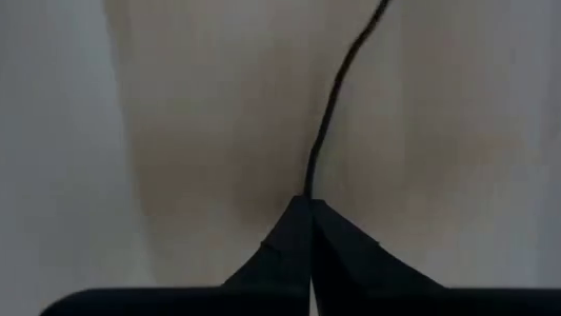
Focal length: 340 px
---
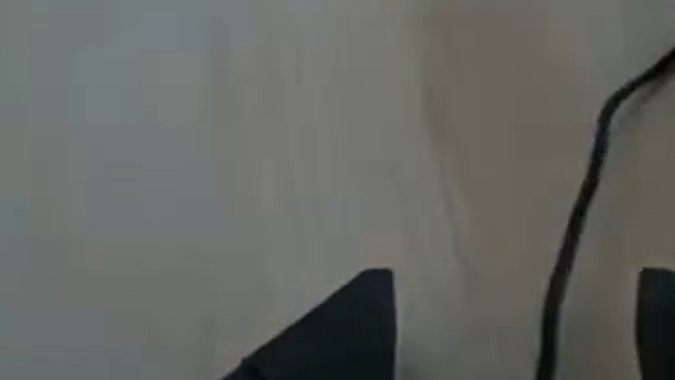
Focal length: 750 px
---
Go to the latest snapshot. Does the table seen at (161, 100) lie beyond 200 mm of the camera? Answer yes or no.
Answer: No.
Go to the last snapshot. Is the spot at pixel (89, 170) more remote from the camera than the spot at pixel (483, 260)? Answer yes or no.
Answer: Yes.
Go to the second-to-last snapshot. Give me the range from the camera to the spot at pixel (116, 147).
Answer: 105 mm.
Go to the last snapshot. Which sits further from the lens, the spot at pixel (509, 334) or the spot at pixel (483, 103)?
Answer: The spot at pixel (483, 103).
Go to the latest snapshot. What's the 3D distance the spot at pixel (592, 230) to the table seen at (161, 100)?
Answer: 90 mm.
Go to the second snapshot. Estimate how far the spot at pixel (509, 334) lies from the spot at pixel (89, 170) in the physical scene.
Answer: 86 mm.
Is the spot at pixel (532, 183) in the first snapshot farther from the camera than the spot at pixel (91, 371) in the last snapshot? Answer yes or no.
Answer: No.
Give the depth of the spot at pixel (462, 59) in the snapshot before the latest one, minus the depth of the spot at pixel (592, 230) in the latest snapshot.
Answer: -23 mm.
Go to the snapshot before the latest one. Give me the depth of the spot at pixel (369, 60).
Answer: 100 mm.
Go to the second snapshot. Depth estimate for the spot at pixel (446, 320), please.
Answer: 119 mm.
